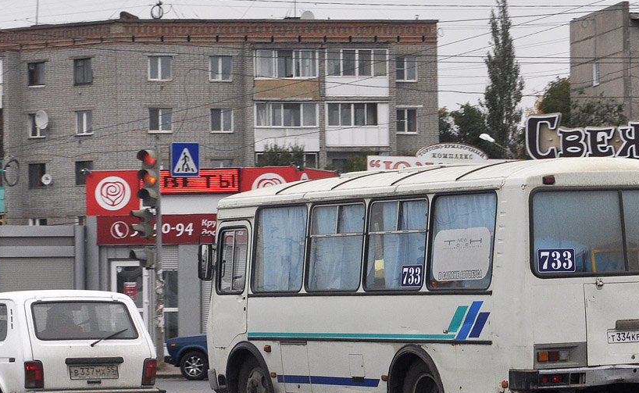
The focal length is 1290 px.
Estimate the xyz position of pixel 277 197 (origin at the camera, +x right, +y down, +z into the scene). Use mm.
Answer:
(-507, 10, 15628)

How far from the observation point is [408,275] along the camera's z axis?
1333 centimetres

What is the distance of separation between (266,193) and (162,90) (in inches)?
1876

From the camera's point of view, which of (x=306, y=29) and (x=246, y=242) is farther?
(x=306, y=29)

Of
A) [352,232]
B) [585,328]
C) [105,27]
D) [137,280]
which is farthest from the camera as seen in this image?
[105,27]

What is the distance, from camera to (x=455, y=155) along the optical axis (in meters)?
35.0

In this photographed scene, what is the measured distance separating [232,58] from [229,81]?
47.2 inches

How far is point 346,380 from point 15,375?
3580 millimetres

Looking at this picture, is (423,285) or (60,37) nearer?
(423,285)

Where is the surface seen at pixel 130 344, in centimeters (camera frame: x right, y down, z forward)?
(-199, 156, 1353)

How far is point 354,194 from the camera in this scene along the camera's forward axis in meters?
14.3

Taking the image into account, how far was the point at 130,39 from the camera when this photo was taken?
62.7 meters

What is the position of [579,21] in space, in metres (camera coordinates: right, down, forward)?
(14.77, -9.95, 73.15)

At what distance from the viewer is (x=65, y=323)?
13379mm

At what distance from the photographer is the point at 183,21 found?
63.3m

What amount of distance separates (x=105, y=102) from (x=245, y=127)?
22.7ft

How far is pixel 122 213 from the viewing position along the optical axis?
33.8 m

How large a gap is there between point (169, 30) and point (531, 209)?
52.7m

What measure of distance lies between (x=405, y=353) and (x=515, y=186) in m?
2.25

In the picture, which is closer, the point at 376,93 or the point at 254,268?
the point at 254,268

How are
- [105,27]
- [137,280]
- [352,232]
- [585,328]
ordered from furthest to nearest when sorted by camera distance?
[105,27]
[137,280]
[352,232]
[585,328]

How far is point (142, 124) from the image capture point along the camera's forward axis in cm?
6225

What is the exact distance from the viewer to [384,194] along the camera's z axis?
13.9m
